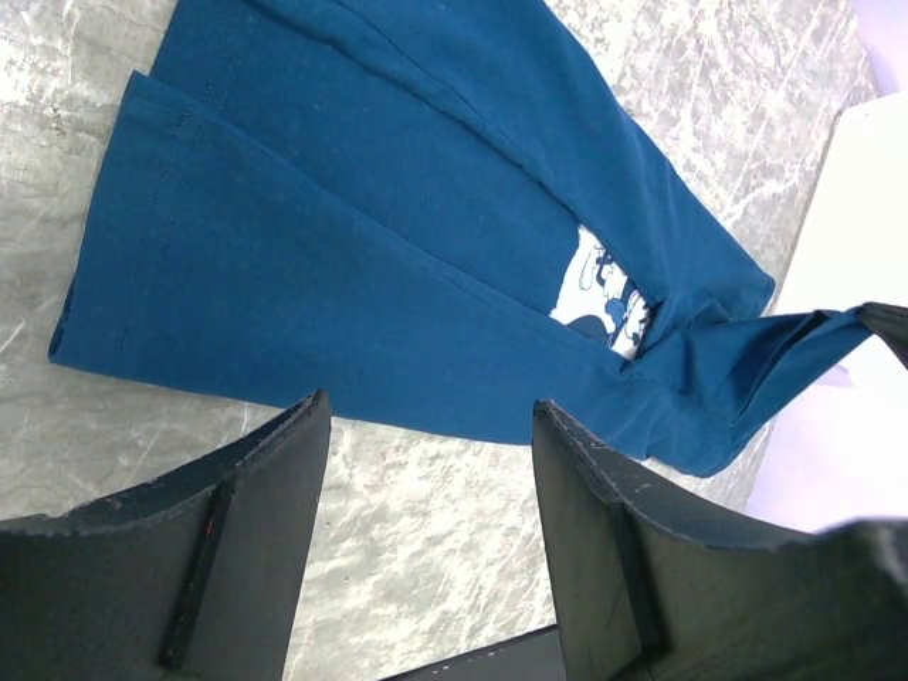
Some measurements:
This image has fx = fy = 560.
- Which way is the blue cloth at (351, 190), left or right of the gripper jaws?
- Left
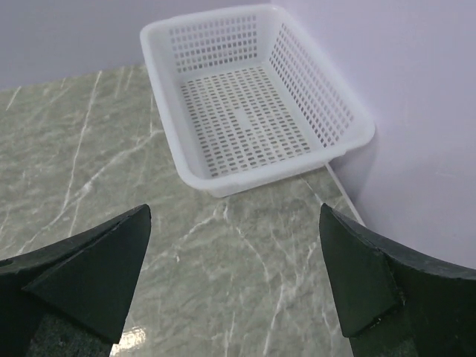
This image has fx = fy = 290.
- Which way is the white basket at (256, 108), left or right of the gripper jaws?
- Right
